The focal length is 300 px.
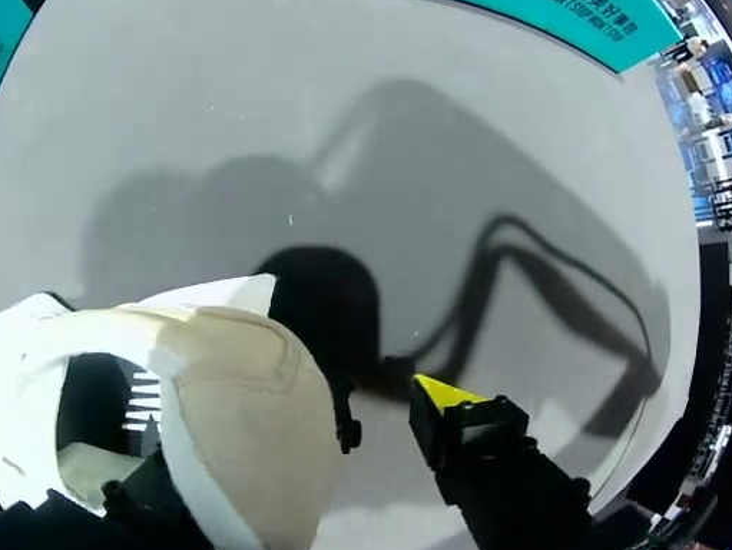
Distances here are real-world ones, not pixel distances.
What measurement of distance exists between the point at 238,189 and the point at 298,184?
32 mm

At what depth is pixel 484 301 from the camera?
0.173 meters

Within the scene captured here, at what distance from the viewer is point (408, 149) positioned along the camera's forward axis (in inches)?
6.41

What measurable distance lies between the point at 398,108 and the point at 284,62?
0.076 metres

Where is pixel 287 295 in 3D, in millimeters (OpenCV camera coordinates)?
(-39, 10, 148)

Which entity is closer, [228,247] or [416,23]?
[228,247]

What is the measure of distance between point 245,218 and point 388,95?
111 millimetres

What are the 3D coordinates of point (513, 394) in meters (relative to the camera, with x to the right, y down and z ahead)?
(0.102, 0.081, 0.179)

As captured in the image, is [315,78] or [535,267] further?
[535,267]

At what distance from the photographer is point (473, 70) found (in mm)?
176

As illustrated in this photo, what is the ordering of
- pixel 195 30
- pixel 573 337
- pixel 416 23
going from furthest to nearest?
pixel 573 337
pixel 416 23
pixel 195 30

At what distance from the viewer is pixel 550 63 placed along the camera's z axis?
0.199 meters

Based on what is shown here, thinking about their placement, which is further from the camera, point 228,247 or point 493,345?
point 493,345

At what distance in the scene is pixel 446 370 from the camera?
0.548 feet

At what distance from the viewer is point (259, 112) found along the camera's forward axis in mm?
144

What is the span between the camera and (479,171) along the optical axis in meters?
0.173

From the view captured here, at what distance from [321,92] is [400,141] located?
54 mm

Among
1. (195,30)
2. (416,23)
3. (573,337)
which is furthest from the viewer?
(573,337)

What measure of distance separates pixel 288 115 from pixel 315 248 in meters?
0.077

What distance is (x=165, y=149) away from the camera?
132mm

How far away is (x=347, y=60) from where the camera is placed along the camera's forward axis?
155 millimetres

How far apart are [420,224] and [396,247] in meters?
0.019

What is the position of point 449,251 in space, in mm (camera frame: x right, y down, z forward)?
(47, -13, 167)
